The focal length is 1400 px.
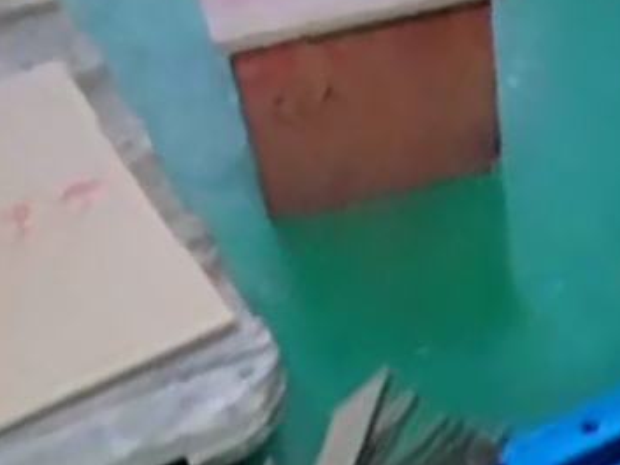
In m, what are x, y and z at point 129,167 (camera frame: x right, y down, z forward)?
(-0.161, -0.059, 1.285)

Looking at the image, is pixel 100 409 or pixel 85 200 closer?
pixel 100 409

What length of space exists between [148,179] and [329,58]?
20.3 cm

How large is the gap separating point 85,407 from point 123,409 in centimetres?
2.8

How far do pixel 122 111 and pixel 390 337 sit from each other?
1.133ft

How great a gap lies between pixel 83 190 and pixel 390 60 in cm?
29.6

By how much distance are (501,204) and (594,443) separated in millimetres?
433

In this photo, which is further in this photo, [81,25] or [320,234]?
[81,25]

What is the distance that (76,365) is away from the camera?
1.202 metres

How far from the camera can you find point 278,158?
1.312 meters

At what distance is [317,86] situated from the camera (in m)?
1.282

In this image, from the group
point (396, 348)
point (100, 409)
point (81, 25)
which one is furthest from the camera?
point (81, 25)

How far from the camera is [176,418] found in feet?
3.324

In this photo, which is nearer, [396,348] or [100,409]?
[100,409]

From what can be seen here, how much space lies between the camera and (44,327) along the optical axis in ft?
3.840

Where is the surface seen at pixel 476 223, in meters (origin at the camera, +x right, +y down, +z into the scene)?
(0.159, -0.008, 1.331)

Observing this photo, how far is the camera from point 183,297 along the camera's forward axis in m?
1.274

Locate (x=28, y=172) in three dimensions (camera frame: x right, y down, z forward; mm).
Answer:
(-238, -51, 1228)

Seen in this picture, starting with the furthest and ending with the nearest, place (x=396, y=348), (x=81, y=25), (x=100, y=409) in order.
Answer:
1. (x=81, y=25)
2. (x=396, y=348)
3. (x=100, y=409)

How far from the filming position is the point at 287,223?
51.68 inches

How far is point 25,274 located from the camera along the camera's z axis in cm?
117.5

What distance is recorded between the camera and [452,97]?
130.6cm

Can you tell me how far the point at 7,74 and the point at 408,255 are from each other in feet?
1.389
